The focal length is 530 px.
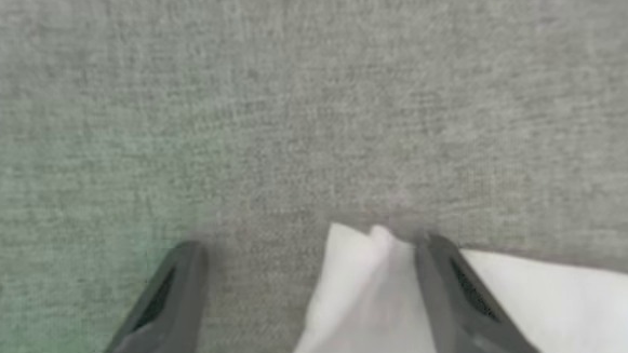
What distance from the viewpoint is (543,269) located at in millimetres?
114

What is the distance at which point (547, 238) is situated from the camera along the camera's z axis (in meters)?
0.117

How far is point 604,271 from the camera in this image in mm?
115

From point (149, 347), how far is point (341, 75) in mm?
70

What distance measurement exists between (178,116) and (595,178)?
0.304 feet

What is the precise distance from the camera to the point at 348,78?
0.118m

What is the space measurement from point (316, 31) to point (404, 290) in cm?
5.9

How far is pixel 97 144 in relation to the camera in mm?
118

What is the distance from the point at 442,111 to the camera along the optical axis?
0.386 feet

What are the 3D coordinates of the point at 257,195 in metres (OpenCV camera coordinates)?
(-0.012, 0.004, 0.117)

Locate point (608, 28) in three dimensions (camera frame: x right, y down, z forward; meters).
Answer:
(0.067, -0.034, 0.120)

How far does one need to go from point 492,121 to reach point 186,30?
0.233ft

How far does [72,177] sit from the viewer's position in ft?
0.386

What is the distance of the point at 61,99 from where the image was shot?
0.119 meters
